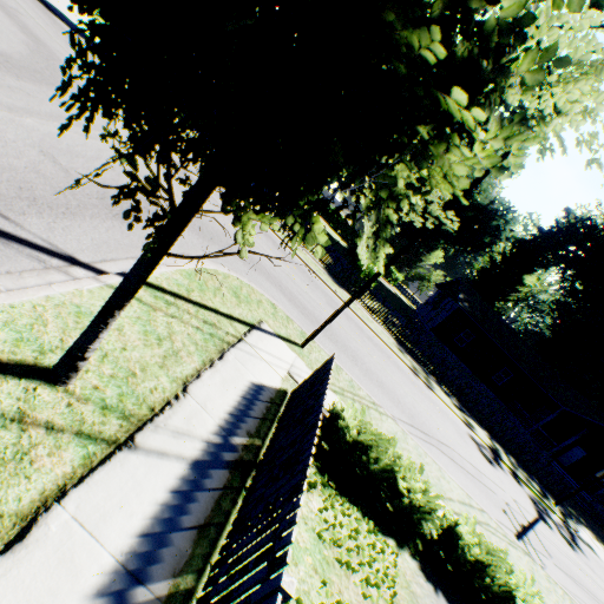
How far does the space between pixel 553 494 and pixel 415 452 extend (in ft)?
63.6

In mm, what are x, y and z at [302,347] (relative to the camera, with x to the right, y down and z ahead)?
(-19, 1194, 9702)

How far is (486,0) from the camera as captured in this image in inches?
85.5

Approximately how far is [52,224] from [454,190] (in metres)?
5.87

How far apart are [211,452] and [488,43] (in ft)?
15.2

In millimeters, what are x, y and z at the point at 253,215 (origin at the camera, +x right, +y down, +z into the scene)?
(-347, -590, 2610)

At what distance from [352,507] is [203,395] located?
317cm

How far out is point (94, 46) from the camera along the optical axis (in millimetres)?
2060

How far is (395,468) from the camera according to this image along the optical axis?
682 cm

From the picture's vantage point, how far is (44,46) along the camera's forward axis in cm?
1301

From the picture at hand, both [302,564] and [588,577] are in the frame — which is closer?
[302,564]

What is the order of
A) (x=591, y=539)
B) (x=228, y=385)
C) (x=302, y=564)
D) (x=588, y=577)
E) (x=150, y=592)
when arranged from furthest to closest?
(x=591, y=539) → (x=588, y=577) → (x=228, y=385) → (x=302, y=564) → (x=150, y=592)

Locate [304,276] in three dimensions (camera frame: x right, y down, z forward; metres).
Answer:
(0.07, -1.11, 17.27)

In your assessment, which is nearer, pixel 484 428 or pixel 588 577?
pixel 588 577

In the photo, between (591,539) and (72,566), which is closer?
(72,566)

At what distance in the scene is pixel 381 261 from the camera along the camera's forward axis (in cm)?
408

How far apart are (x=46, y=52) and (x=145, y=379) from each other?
14.1 metres

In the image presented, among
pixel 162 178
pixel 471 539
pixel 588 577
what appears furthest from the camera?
pixel 588 577

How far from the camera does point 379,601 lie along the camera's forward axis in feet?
16.4

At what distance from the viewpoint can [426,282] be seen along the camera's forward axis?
240 feet

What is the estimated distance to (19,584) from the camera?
2.31 meters

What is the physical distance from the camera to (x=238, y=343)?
725 centimetres

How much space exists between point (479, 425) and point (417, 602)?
1925 centimetres
